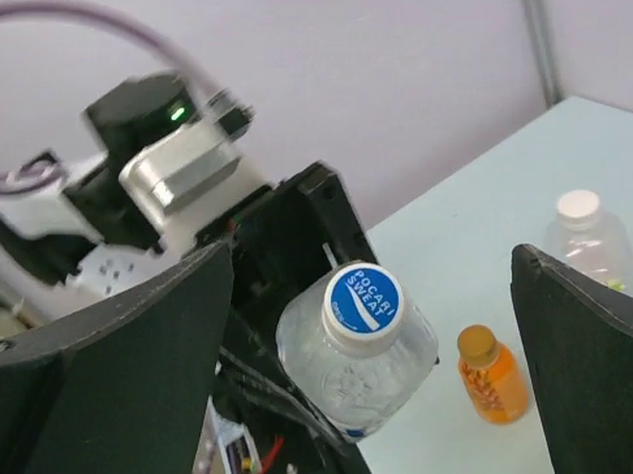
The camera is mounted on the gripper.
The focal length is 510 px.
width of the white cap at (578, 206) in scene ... 3.6cm.
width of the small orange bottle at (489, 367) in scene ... 5.7cm.
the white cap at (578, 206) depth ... 46.1cm.
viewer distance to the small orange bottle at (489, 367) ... 51.9cm.
